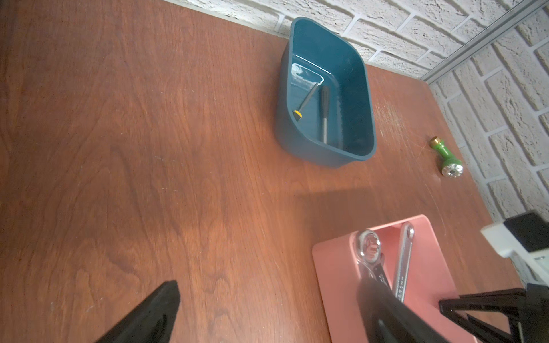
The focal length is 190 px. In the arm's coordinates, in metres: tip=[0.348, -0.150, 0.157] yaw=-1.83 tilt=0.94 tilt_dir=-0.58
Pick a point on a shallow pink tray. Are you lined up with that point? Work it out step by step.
Shallow pink tray: at (335, 267)
Where the gripper would land if lowered straight down: (220, 269)
Offset right in the image: about 0.128 m
Offset up in the image: about 0.001 m
Image right, in the arm's axes = (cos(yaw), sin(yaw)) = (cos(-1.83), sin(-1.83)) = (-0.256, -0.967)
Image up, in the arm's axes = (-sin(yaw), cos(yaw)) = (0.967, -0.256)
Move = offset right * image right + offset up * image up = 0.128 * (-0.256, -0.967) + 0.001 * (0.967, -0.256) = (-0.032, -0.124) m
Goal = tip + move = (0.348, -0.150) + (-0.032, -0.124) = (0.316, -0.274) m
Length of the move = sqrt((-0.032)^2 + (-0.124)^2) = 0.128 m
Lined up (within 0.02 m)? 0.128 >= 0.02, so no
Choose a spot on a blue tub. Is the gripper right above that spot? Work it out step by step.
Blue tub: at (284, 130)
Where the gripper would land if lowered straight down: (220, 269)
Offset right in the image: about 0.069 m
Offset up in the image: about 0.172 m
Image right, in the arm's axes = (cos(yaw), sin(yaw)) = (cos(-1.83), sin(-1.83)) = (-0.256, -0.967)
Image up, in the arm's axes = (-sin(yaw), cos(yaw)) = (0.967, -0.256)
Move = offset right * image right + offset up * image up = 0.069 * (-0.256, -0.967) + 0.172 * (0.967, -0.256) = (0.149, -0.111) m
Goal = tip + move = (0.348, -0.150) + (0.149, -0.111) = (0.497, -0.261) m
Length of the move = sqrt(0.149^2 + (-0.111)^2) = 0.186 m
Lined up (within 0.02 m)? 0.186 >= 0.02, so no
